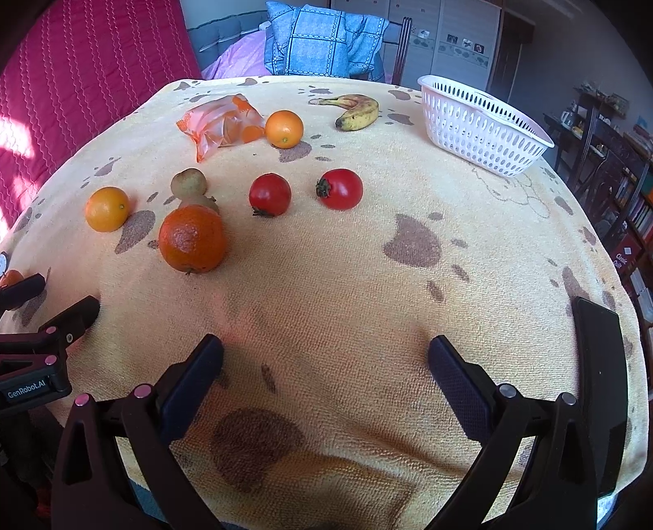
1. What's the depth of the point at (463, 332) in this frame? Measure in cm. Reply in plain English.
Somewhere near 11.9 cm.
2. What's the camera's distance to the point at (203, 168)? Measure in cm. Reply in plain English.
20.5 cm, roughly.
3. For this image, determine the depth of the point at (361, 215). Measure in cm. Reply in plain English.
That's 17.0 cm.
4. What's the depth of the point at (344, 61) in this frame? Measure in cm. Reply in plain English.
Roughly 57.9 cm from the viewpoint.
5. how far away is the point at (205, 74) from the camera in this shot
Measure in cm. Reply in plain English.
99.0 cm from the camera.
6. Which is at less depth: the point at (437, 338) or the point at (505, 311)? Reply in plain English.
The point at (437, 338), I think.
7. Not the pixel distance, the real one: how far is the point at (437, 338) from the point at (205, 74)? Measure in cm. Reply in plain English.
I get 158.6 cm.
